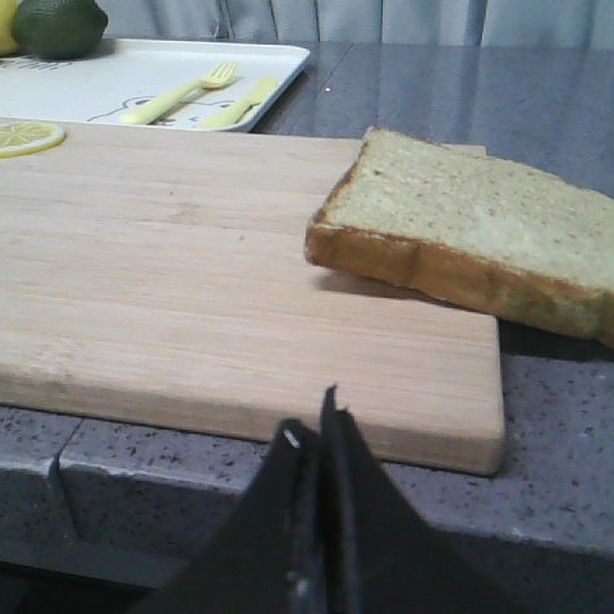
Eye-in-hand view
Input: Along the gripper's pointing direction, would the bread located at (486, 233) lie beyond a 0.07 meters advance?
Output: Yep.
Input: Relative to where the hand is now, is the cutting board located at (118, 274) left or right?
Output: From what I can see, left.
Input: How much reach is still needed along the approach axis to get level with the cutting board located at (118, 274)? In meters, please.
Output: Something like 0.14 meters.
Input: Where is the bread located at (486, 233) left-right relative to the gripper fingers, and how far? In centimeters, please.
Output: Should be 7 centimeters right.
